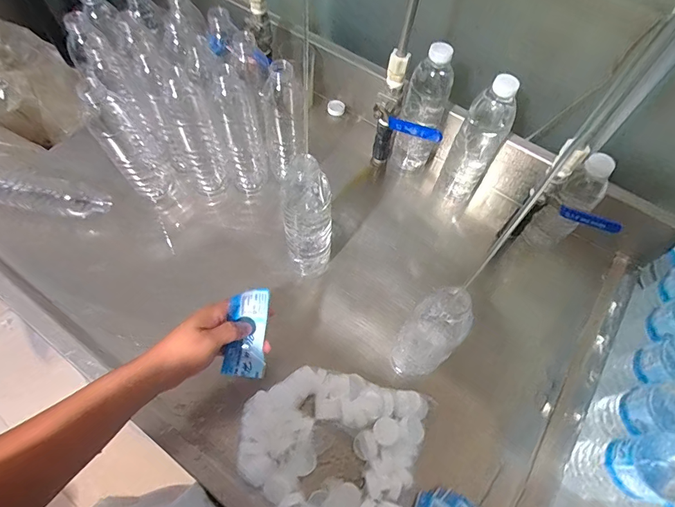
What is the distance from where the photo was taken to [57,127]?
0.949 m

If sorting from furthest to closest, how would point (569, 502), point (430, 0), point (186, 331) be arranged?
point (430, 0) → point (569, 502) → point (186, 331)

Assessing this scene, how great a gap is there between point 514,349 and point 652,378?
29.1 centimetres

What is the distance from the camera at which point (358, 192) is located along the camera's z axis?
2.330ft

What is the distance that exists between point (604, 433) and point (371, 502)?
0.280 meters

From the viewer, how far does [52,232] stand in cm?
64.8

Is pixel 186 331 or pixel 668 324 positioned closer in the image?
pixel 186 331

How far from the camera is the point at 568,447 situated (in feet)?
1.644

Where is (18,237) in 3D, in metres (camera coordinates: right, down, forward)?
(-0.510, -0.025, 0.654)

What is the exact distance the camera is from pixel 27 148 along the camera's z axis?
796mm

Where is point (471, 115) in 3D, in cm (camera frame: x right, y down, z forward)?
(18.5, -19.0, 56.4)

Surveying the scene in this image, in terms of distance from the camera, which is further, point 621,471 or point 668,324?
point 668,324

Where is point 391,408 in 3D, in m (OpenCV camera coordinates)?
(0.065, 0.185, 0.486)

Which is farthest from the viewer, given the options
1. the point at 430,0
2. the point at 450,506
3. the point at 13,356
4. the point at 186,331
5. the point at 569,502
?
the point at 13,356

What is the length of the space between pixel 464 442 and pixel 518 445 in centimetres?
6.4

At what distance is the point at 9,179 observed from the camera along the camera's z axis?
23.96 inches

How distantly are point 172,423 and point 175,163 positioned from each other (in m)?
0.403

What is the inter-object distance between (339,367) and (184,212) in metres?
0.348

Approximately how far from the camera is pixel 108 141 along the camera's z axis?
0.520 m

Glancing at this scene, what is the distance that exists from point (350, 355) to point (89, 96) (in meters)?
0.457

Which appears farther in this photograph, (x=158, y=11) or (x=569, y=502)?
(x=158, y=11)

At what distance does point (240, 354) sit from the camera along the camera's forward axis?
0.447 m

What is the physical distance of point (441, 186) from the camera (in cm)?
69.3
